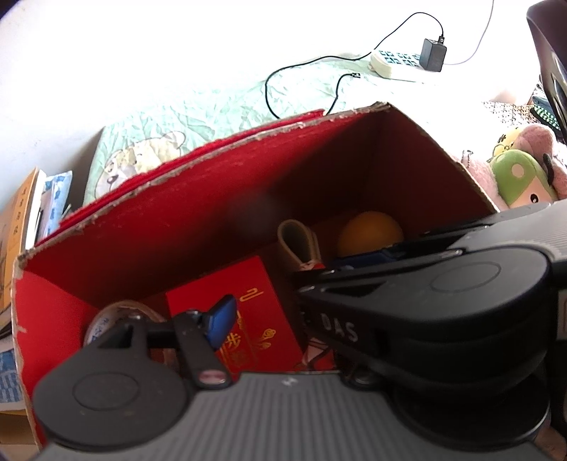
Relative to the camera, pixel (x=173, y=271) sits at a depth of 0.20 m.
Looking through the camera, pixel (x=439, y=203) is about 0.16 m away.
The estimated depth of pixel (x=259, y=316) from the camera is 0.17 m.
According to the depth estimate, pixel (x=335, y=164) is 0.19 m from the camera.
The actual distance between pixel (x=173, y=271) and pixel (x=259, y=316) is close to 0.08 m.
